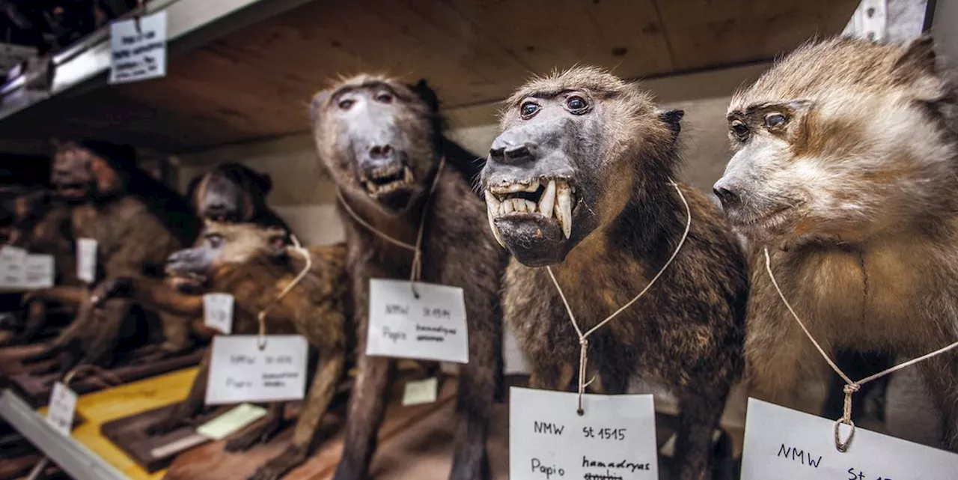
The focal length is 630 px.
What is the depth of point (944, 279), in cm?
39.8
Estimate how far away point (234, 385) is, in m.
0.79
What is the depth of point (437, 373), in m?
0.94
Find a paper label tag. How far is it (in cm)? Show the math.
Position in the image: (417, 321)
Edges: (369, 308), (468, 335)
Apparent span = sqrt((468 - 369)**2 + (335 - 308)**2) = 103 px
True span ~ 10.4 cm
Distance = focal length * true span / apparent span = 630 * 10.4 / 103 = 63.6 cm
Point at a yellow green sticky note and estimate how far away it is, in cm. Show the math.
Position in the image: (231, 421)
Edges: (198, 433), (264, 408)
Apparent span = sqrt((264 - 198)**2 + (433 - 408)**2) = 71 px
True span ~ 10.1 cm
Distance = focal length * true span / apparent span = 630 * 10.1 / 71 = 89.6 cm
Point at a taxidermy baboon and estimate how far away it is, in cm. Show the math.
Position in the image: (252, 293)
Edges: (219, 222), (310, 450)
Apparent span = sqrt((310 - 219)**2 + (450 - 222)**2) = 245 px
True span ~ 32.9 cm
Distance = focal length * true span / apparent span = 630 * 32.9 / 245 = 84.6 cm
